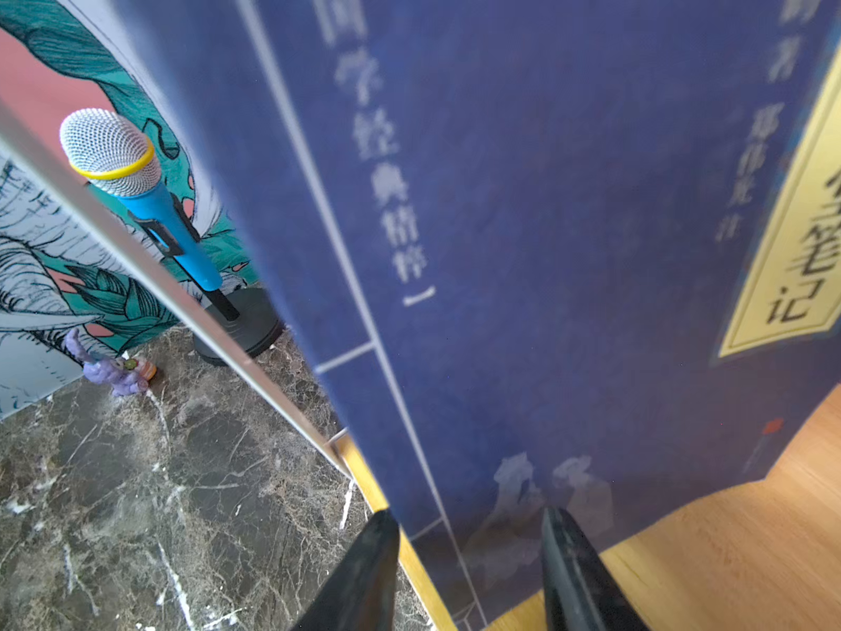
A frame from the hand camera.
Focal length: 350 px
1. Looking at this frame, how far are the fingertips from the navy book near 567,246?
Approx. 7.5 centimetres.
